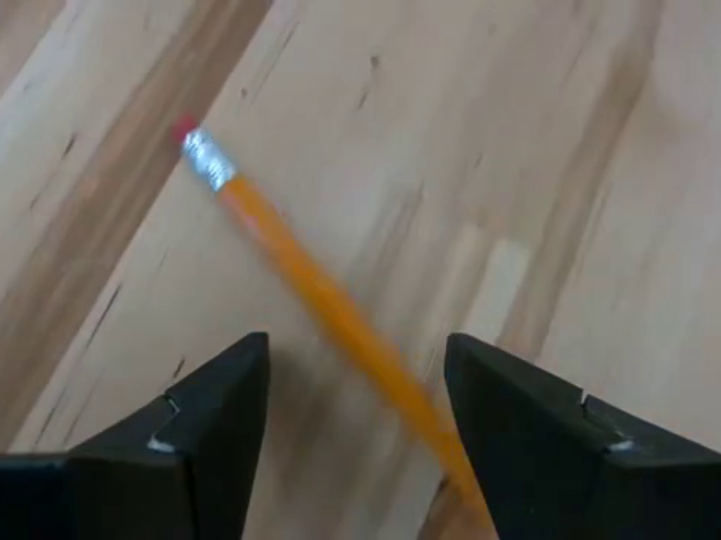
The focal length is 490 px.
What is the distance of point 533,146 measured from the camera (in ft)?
0.420

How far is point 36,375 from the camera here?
0.098 m

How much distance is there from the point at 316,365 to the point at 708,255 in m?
0.105

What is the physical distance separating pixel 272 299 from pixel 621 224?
0.296ft

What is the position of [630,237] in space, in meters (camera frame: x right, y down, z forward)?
(0.068, -0.008, 0.129)

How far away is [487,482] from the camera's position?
89mm

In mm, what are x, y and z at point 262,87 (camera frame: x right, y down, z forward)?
(-24, -44, 117)

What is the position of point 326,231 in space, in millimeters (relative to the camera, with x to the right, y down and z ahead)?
(-8, -9, 115)

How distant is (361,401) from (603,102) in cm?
10.1

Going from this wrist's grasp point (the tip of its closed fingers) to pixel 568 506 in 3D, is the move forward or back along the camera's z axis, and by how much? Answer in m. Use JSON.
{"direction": "back", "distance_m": 0.043}

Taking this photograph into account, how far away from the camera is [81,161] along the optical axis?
0.350 ft

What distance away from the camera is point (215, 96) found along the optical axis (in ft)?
0.377

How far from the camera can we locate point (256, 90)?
117 mm

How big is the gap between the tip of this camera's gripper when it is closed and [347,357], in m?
0.005

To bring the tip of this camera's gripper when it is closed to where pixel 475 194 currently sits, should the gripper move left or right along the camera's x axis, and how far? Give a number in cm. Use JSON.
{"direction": "right", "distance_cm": 2.7}

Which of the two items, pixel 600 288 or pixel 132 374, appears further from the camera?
pixel 600 288

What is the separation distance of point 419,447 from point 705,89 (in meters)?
0.124

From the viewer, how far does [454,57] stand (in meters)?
0.128

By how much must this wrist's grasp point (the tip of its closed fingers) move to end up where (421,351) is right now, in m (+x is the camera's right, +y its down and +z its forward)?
(0.013, -0.001, 0.005)

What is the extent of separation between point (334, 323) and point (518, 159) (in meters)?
0.063

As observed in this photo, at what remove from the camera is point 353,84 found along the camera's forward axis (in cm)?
12.2

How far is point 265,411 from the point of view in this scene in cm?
9.7
